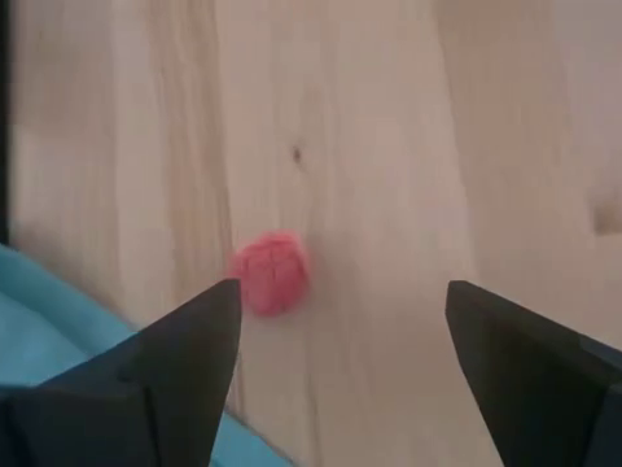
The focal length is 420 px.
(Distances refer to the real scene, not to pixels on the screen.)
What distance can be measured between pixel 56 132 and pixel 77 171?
0.83 inches

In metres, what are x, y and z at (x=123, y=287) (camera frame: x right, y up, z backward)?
(-0.077, -0.022, -0.173)

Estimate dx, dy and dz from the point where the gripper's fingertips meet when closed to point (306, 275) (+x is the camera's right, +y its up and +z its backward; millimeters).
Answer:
(-13, 1, -58)

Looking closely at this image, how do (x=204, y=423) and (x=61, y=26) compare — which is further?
(x=61, y=26)

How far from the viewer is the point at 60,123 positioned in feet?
0.603

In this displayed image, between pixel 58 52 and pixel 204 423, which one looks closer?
pixel 204 423

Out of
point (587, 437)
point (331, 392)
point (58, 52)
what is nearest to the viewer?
point (587, 437)

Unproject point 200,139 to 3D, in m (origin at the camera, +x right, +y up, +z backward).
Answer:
(-0.047, 0.040, -0.178)

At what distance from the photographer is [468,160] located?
0.169 meters

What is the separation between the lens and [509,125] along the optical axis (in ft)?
0.558

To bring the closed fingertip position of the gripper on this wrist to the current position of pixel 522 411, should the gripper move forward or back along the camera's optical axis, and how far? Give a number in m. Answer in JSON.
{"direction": "back", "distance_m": 0.031}

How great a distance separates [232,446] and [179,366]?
10.8cm

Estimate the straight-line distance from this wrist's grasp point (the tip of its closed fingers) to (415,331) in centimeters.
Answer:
6.4

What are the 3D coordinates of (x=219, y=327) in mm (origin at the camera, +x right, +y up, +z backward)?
(-18, -19, -84)

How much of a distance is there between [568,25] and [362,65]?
0.288 feet

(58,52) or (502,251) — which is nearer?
(502,251)

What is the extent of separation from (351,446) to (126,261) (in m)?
0.116

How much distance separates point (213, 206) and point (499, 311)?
121 millimetres

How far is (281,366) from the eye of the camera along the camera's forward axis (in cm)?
16.4

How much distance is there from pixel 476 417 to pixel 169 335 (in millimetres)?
132

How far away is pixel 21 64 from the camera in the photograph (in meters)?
0.189

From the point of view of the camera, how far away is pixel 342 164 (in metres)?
0.173

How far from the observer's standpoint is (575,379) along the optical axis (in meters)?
0.064

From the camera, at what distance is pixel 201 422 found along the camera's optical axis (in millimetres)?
76

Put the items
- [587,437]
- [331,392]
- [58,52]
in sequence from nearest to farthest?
[587,437]
[331,392]
[58,52]

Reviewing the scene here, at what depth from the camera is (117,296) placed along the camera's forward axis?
172 millimetres

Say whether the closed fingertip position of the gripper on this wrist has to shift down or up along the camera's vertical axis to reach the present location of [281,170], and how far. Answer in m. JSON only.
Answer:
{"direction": "up", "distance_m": 0.043}
